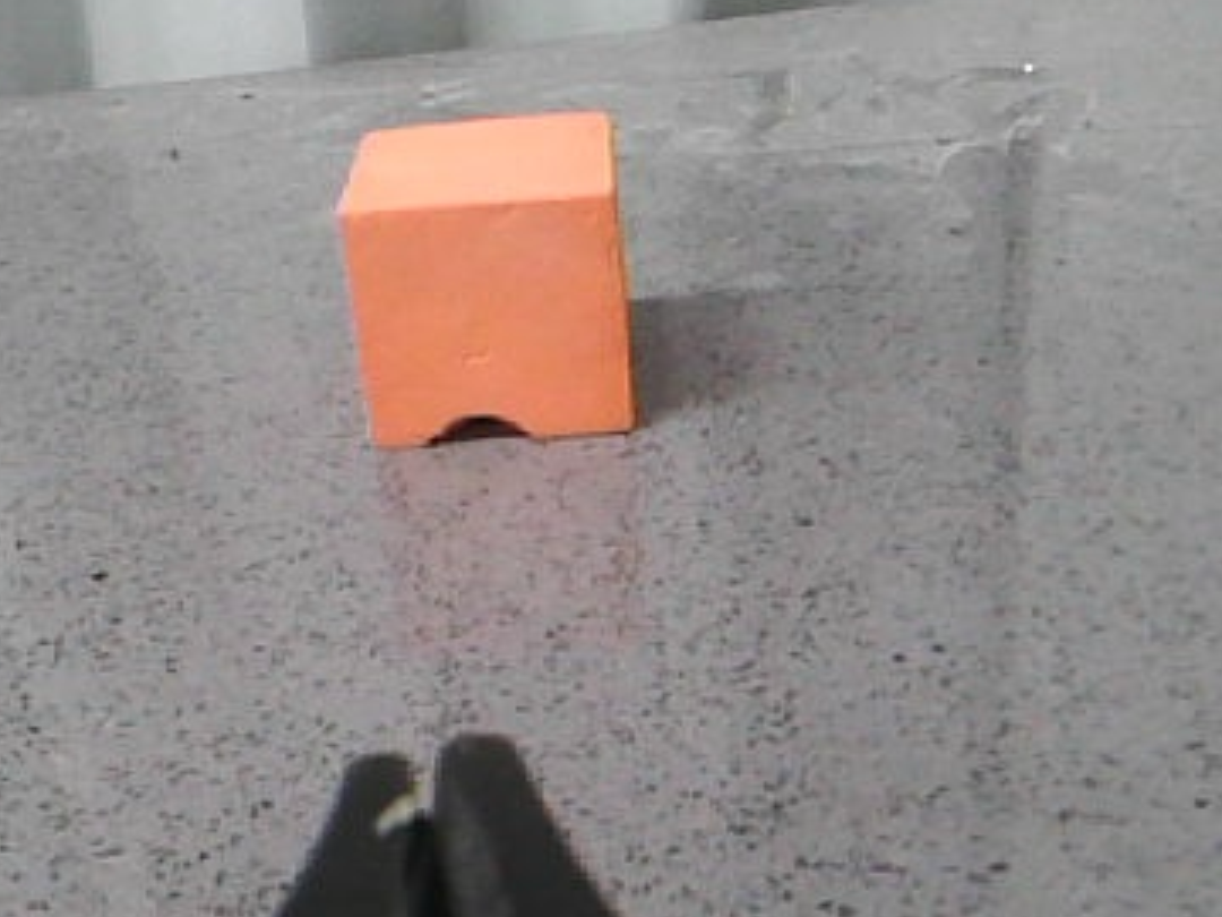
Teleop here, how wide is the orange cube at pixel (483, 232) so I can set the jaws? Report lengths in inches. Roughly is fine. 2 in.
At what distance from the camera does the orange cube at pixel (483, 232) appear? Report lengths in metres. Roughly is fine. 0.36 m.
